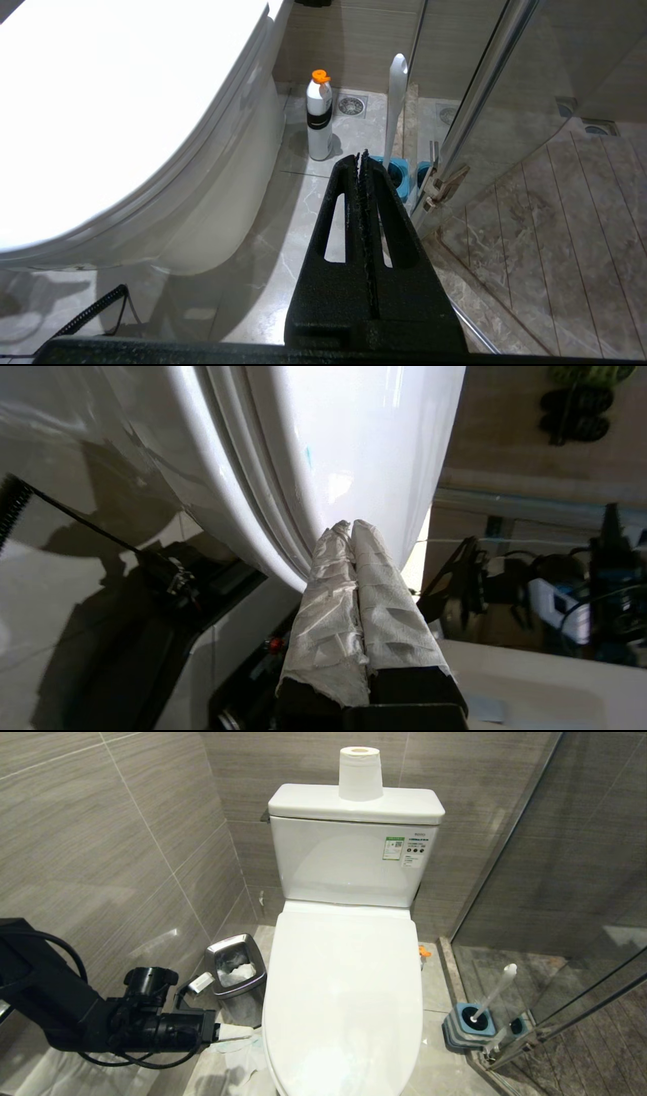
Say which is more distant from the camera: the surface at (91, 567) or the lid at (273, 464).
Answer: The surface at (91, 567).
The surface at (2, 492) is how far from the camera?
Answer: 40.0 centimetres.
How much extra distance from the camera does the surface at (612, 470) have compared with the surface at (280, 521)?
Answer: 105.2 centimetres.
